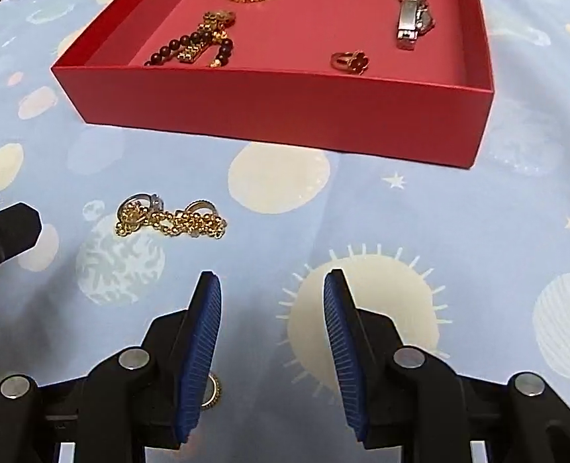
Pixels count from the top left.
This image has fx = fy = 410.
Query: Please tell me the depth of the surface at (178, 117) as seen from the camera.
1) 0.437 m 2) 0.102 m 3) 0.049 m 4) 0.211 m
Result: 4
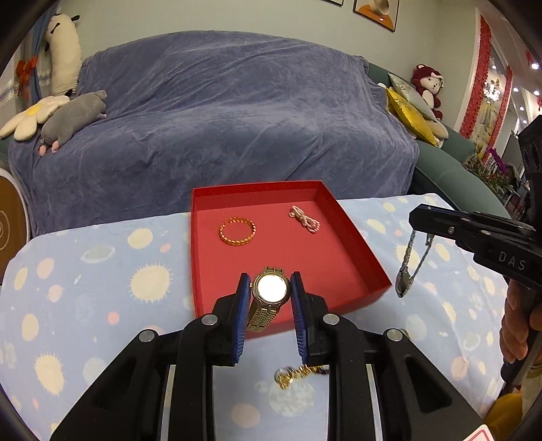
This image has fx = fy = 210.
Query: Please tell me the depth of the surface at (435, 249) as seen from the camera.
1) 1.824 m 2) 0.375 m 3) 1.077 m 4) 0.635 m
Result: 2
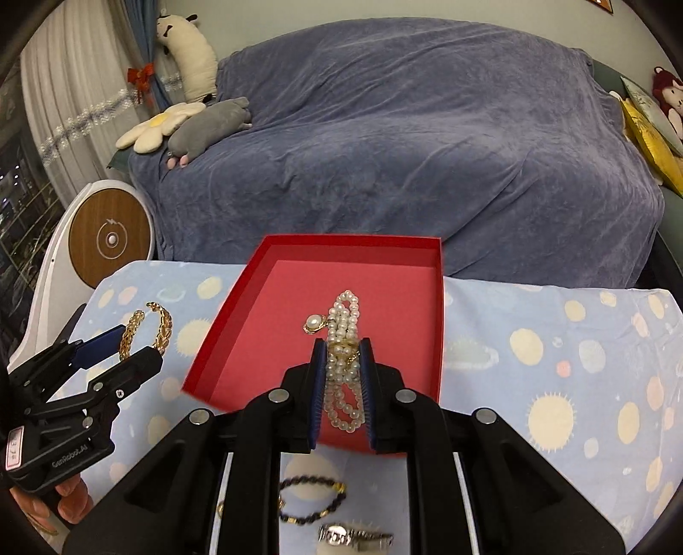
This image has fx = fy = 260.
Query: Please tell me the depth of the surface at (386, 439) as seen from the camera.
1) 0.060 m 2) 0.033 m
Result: 1
